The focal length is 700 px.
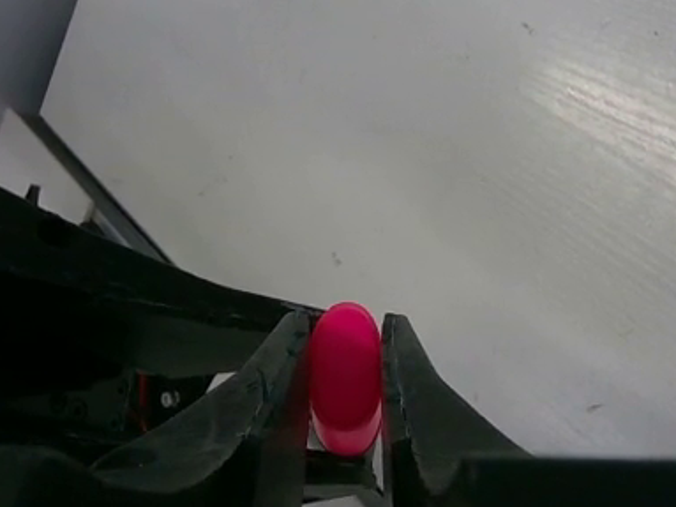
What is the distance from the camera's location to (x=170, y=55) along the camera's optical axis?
0.52 meters

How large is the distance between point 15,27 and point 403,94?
44.3 cm

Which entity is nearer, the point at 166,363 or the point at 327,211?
the point at 166,363

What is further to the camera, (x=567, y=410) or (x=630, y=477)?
(x=567, y=410)

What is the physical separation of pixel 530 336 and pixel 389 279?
0.09m

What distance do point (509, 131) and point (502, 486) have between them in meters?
0.31

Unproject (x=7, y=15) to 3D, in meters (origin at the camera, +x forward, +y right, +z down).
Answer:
(0.630, -0.296, -0.214)

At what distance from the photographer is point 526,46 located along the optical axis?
323mm

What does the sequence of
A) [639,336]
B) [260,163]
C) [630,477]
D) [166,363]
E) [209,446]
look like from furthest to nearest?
[260,163] → [639,336] → [166,363] → [209,446] → [630,477]

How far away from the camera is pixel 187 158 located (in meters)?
0.49

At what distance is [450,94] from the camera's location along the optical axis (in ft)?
1.15

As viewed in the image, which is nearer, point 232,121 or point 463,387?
point 463,387

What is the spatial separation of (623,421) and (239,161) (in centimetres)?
28.4

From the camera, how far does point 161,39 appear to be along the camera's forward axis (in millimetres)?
524

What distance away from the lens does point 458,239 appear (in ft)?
1.12

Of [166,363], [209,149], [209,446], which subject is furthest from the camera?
[209,149]

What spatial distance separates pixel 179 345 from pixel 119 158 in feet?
1.36

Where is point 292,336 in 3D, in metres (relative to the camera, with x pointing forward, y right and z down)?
(0.129, -0.008, 0.015)

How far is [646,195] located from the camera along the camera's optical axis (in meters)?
0.28

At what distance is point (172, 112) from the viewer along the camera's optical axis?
51.0 centimetres

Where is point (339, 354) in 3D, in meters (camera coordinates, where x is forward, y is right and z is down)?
(0.117, 0.000, 0.017)

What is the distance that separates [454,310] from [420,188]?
0.216 feet

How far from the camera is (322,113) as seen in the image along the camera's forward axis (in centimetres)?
40.9
